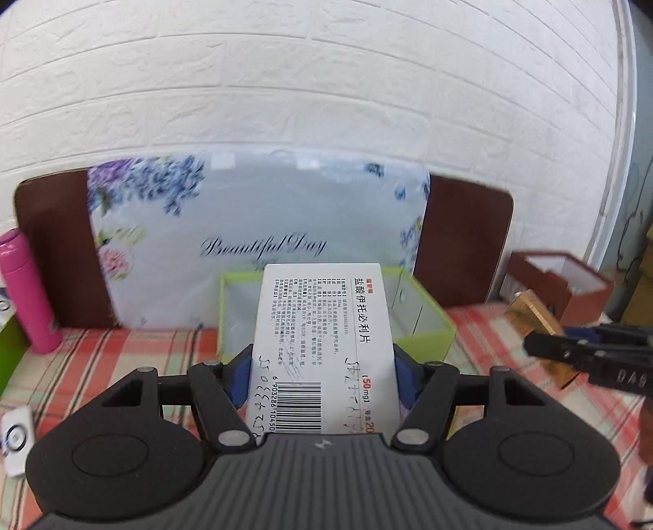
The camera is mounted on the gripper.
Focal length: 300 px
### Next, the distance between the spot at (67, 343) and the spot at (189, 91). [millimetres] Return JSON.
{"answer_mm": 424}

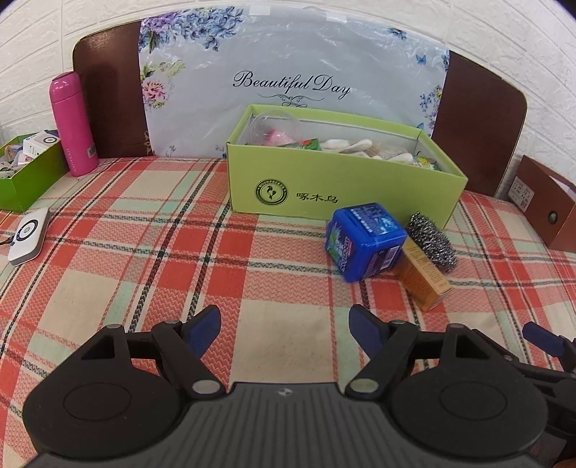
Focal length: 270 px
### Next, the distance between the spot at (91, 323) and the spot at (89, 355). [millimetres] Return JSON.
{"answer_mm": 173}

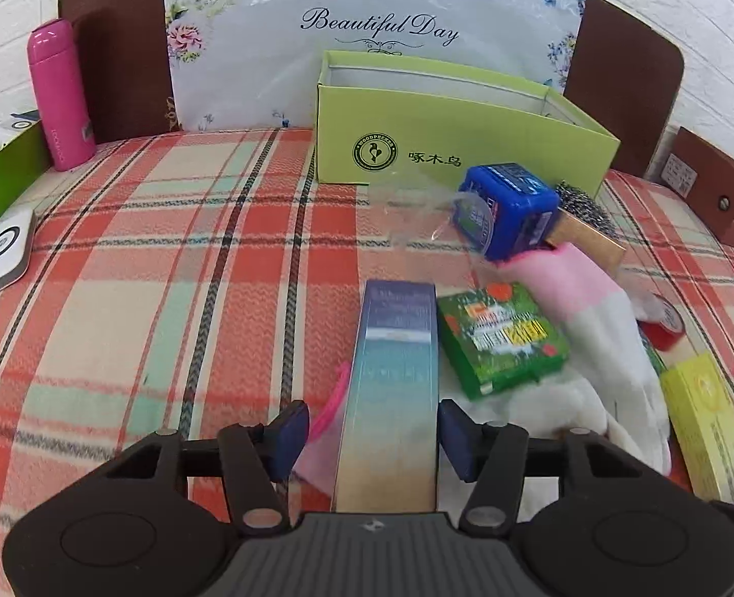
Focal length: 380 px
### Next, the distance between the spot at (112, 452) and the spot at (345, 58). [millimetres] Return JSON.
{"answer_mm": 419}

